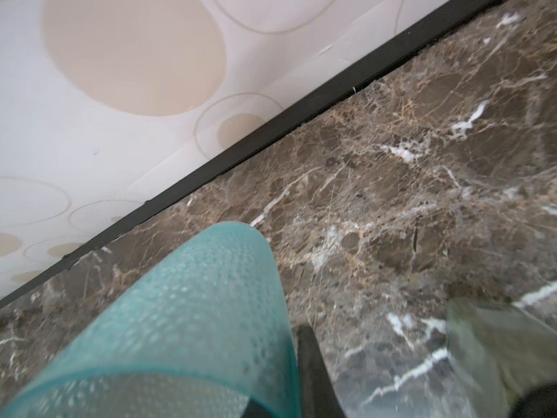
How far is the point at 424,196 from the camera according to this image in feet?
0.565

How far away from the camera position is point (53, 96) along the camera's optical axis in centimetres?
16.8

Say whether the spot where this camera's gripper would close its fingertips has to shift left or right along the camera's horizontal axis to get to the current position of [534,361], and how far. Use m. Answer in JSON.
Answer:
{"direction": "right", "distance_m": 0.093}

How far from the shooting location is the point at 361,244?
0.190 meters

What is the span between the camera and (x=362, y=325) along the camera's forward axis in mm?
187

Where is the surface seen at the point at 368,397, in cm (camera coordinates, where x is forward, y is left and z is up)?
(18.3, -7.2, -14.0)

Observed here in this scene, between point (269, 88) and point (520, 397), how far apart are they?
0.243 metres

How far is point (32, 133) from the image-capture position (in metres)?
0.188

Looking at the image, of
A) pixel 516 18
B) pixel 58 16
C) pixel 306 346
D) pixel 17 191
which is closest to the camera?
pixel 306 346

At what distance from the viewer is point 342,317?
0.194 m

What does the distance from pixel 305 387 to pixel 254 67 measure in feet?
0.680

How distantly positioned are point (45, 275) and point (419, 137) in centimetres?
55.9

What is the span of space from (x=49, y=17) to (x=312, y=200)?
7.47 inches

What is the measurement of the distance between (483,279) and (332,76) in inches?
7.90

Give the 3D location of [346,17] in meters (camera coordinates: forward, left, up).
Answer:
(0.180, -0.054, 0.141)

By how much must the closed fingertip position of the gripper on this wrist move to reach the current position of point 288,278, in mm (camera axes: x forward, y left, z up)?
(121, -5, -10)

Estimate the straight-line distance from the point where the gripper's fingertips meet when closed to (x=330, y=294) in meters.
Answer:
0.114

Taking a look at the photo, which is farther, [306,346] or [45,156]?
[45,156]

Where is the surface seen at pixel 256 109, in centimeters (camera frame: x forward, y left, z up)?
(24.0, 2.1, 9.5)

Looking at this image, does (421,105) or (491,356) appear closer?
(491,356)

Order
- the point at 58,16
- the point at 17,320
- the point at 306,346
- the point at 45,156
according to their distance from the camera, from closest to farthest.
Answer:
the point at 306,346
the point at 58,16
the point at 45,156
the point at 17,320

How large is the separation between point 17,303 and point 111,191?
0.304m

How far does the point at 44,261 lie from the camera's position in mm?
392

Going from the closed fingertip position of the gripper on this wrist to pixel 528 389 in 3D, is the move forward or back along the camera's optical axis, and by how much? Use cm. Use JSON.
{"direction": "back", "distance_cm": 1.8}

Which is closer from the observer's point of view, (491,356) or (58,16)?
(491,356)

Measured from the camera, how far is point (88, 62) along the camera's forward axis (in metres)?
0.155

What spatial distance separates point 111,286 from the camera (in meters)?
0.319
